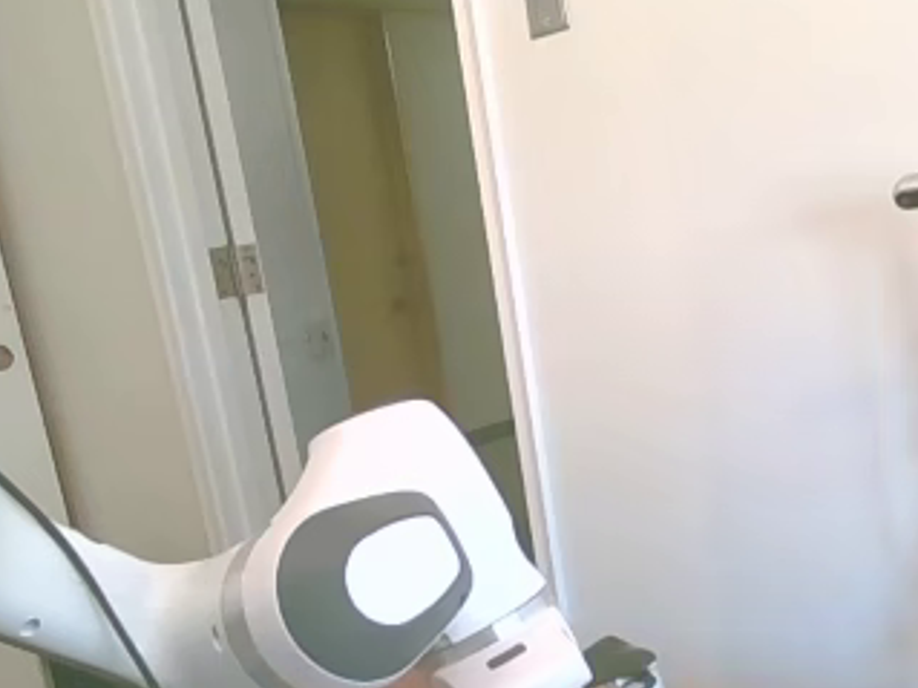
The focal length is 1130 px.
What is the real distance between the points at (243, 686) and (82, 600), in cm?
8.8
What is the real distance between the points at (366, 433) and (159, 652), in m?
0.152
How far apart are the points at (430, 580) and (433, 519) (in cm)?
3.3
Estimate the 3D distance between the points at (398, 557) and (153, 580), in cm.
14.4
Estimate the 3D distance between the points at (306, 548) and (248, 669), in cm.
6.9
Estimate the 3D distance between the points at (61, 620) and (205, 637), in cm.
6.6
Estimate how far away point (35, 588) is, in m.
0.529
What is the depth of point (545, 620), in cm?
60.9
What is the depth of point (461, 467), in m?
0.604
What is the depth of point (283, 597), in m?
0.510
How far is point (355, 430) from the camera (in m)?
0.584
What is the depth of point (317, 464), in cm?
58.0
